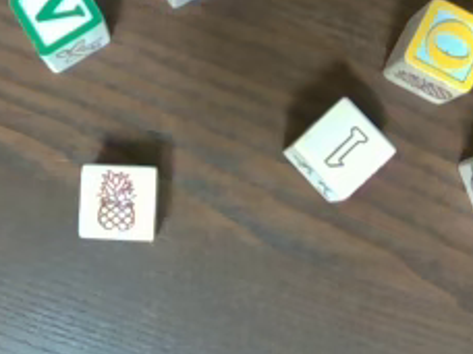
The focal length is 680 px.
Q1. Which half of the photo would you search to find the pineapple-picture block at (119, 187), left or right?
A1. Left.

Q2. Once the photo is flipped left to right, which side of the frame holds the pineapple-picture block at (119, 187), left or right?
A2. Right.

